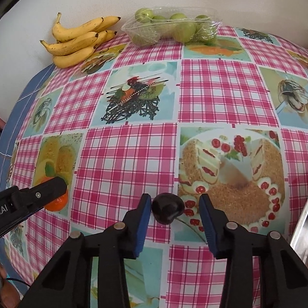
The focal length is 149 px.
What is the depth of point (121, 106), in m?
0.179
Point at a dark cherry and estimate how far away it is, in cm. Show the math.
Location: (167, 208)
Edge pixels: (157, 195), (175, 218)
Span in pixels = √((175 − 157)² + (218 − 195)²) = 29 px
Actual span ≈ 2.4 cm
Depth = focal length × actual span ÷ span in pixels = 149 × 2.4 ÷ 29 = 12.3 cm
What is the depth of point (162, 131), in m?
0.157
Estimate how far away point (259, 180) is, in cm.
12.7
